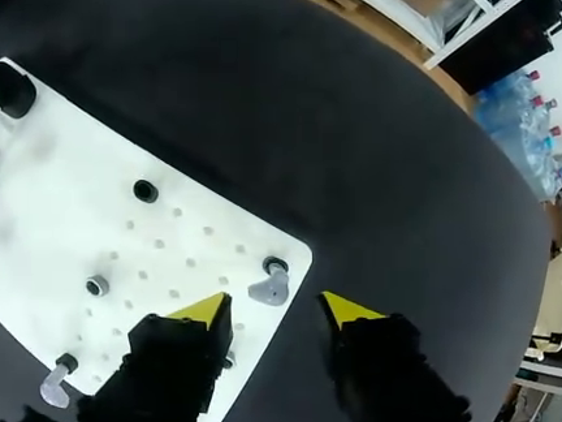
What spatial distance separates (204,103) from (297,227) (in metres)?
0.095

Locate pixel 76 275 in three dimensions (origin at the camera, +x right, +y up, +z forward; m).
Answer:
(-0.116, -0.038, 0.121)

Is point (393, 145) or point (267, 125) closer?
point (267, 125)

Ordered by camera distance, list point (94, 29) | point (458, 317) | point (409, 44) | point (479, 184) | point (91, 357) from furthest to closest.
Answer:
1. point (409, 44)
2. point (479, 184)
3. point (458, 317)
4. point (94, 29)
5. point (91, 357)

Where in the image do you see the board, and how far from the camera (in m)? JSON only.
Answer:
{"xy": [56, 205], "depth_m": 0.122}

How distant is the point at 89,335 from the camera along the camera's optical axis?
11.9 centimetres

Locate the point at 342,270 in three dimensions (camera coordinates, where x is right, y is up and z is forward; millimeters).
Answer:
(38, -37, 167)

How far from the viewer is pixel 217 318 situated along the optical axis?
0.092 meters

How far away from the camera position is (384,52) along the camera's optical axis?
19.9cm

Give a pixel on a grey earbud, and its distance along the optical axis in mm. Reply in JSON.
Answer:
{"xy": [272, 283], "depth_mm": 123}

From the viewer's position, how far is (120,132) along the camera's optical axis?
0.465 ft

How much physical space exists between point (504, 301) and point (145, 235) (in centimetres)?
33.4

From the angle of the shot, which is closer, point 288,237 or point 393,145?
point 288,237

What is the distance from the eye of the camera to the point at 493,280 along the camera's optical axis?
208 millimetres

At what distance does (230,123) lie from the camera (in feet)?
0.523

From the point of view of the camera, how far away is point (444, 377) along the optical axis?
0.601 ft

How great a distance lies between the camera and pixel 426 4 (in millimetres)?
996

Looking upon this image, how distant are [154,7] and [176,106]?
0.099m

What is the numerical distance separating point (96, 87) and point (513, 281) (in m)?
0.424
